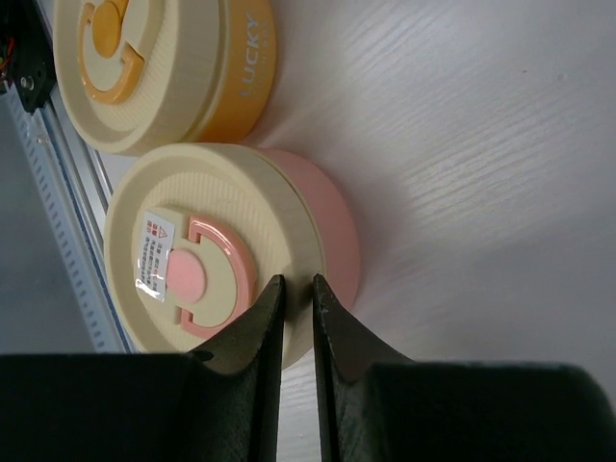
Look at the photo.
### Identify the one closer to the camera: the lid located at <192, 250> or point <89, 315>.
The nearer one is the lid located at <192, 250>.

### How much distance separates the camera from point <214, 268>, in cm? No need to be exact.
It's 16cm away.

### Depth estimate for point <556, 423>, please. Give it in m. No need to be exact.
Roughly 0.03m.

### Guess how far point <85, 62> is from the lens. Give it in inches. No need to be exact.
Point <85, 62> sits about 8in away.

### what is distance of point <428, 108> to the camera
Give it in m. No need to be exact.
0.16m, roughly.

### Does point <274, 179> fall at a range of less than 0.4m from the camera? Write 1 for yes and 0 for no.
1

